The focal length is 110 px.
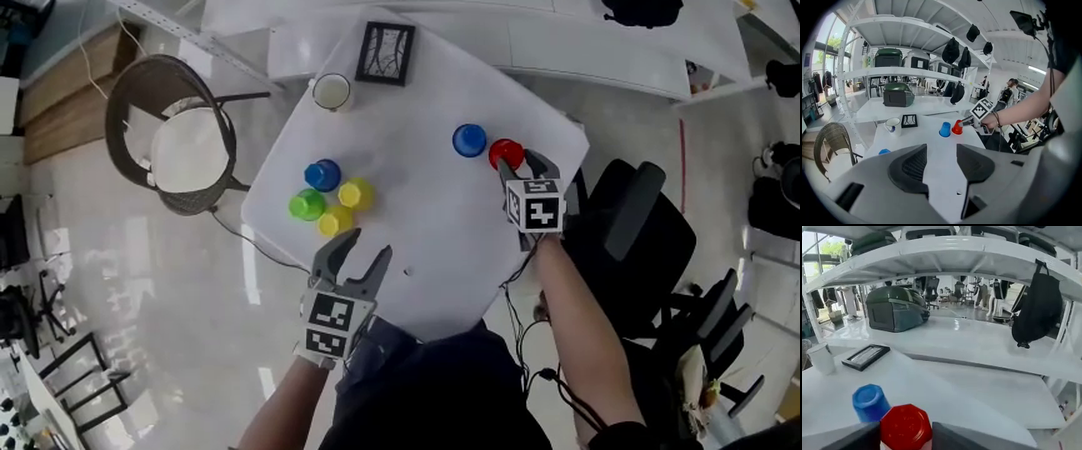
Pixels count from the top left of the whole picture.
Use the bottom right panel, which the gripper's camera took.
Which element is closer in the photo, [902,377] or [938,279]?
[902,377]

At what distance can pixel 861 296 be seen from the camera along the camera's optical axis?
0.991 meters

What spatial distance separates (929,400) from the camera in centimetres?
21.2

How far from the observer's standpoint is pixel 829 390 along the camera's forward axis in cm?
18.4

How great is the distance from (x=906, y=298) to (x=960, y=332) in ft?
1.130

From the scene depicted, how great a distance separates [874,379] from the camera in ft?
0.821

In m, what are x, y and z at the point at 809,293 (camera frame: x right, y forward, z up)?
(-0.754, 0.419, 0.346)

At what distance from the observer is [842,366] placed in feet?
0.931

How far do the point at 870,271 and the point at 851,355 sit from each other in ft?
1.822

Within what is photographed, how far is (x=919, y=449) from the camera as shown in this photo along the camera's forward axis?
7.2cm

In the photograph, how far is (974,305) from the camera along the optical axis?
4.648 meters

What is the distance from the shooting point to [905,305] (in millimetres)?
574

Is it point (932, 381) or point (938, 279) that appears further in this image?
point (938, 279)

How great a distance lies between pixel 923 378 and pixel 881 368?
134mm

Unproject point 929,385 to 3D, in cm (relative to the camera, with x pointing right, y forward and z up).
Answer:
(-2.6, 25.1, -10.9)

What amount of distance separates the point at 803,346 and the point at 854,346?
52.4cm

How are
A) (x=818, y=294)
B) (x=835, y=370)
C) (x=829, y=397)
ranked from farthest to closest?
1. (x=818, y=294)
2. (x=835, y=370)
3. (x=829, y=397)

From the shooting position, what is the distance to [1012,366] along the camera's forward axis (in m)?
0.473

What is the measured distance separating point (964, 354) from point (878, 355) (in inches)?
13.04

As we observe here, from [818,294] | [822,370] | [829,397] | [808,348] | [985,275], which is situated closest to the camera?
[829,397]

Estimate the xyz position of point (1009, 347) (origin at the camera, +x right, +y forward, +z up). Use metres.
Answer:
(0.328, 0.562, -0.034)

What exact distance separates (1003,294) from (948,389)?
94.6 centimetres
